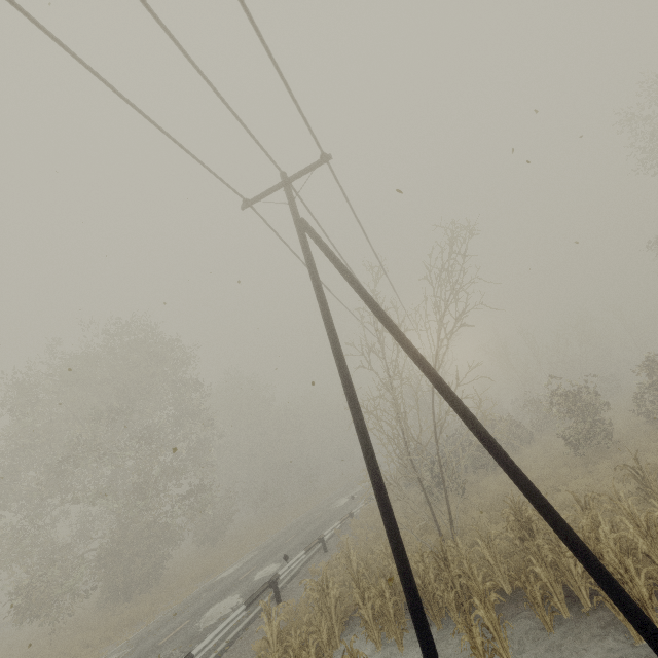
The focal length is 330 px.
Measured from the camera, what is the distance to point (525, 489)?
5871 mm

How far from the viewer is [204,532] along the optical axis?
30.3m

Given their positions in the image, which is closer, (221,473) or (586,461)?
(586,461)

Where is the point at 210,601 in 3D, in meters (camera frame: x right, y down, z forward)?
(-5.56, 12.78, 15.40)

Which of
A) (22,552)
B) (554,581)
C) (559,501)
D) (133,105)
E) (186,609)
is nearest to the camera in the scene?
(133,105)

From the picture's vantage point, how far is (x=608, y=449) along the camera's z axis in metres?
16.1

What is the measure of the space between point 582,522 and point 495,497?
9.30 meters

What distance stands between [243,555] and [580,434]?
22.7m

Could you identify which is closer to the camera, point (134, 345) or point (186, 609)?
point (186, 609)

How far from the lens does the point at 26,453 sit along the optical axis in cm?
1911

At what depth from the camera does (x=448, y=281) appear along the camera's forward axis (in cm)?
1550

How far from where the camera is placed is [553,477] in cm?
1487

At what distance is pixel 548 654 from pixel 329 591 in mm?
5585

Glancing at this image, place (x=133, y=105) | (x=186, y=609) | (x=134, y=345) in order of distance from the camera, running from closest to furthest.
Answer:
(x=133, y=105)
(x=186, y=609)
(x=134, y=345)

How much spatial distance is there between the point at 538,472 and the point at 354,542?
10288 millimetres

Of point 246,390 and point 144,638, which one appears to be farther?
point 246,390

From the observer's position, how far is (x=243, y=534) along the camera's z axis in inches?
1268

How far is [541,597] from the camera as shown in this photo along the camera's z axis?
710 centimetres

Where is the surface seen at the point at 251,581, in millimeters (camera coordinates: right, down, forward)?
(-3834, 12467, 16250)
